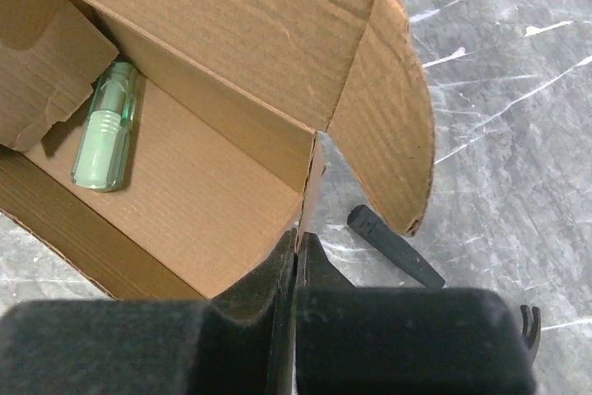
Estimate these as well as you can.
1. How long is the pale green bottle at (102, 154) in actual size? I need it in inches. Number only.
3.2
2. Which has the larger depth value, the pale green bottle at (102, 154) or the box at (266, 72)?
pale green bottle
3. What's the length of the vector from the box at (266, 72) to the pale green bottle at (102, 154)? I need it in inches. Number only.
6.5
